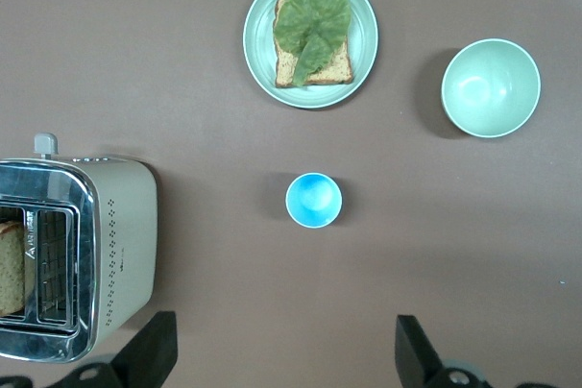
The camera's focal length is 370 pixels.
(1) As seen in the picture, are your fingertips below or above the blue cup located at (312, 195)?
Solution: below
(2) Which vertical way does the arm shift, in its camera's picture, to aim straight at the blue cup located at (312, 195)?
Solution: up
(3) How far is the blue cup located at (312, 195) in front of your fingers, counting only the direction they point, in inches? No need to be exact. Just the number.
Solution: 17
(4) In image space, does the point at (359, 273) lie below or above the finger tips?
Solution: above
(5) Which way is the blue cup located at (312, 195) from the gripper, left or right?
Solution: right
